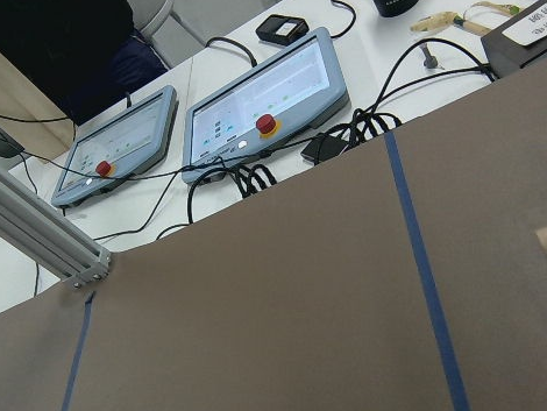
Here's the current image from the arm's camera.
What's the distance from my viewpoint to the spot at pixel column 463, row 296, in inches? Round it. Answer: 16 inches
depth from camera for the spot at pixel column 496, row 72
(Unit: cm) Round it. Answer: 64 centimetres
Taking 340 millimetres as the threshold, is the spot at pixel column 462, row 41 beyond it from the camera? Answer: Yes
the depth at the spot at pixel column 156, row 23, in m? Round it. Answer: 1.79 metres
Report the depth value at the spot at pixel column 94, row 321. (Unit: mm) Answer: 622 millimetres
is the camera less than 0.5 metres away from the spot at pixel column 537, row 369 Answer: Yes
